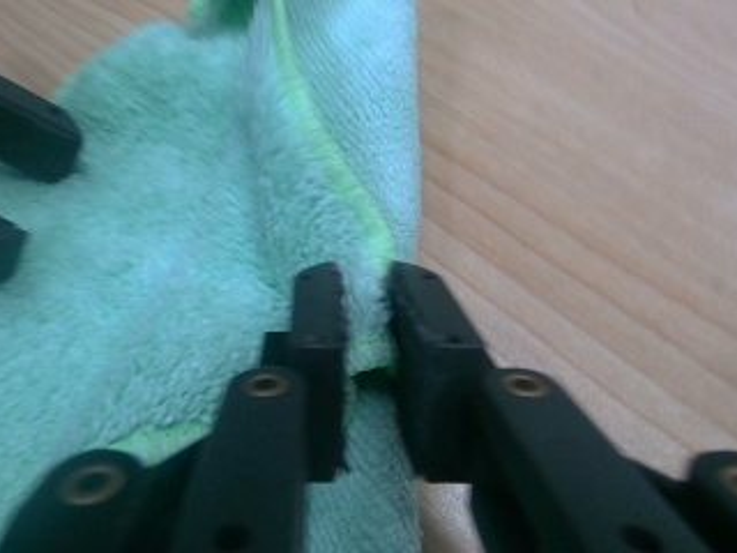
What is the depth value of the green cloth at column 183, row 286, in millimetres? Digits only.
113
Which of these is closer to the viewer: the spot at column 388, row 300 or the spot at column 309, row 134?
spot at column 388, row 300
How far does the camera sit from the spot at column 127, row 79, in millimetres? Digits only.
164
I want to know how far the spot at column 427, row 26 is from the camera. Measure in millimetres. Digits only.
188
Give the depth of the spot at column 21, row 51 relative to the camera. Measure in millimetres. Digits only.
192
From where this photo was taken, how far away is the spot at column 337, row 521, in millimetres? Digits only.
82
